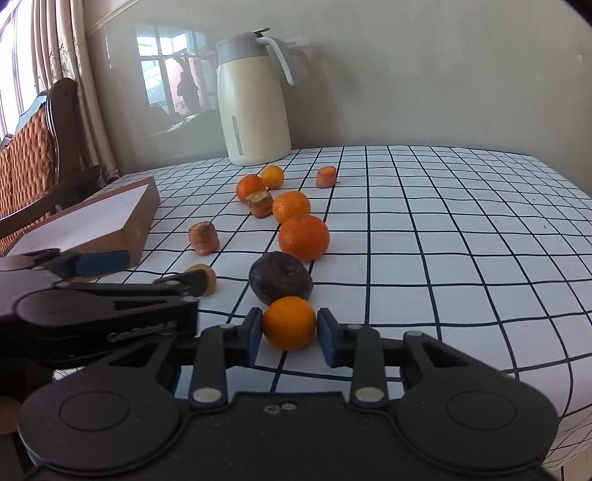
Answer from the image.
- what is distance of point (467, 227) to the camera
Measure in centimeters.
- 24.2cm.
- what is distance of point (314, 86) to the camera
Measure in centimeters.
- 52.9cm.
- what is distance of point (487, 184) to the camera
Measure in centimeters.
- 32.3cm.
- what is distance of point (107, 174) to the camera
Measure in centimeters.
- 73.9cm.
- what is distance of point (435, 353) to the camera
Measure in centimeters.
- 7.7cm.
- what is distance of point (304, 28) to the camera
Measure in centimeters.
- 45.4cm.
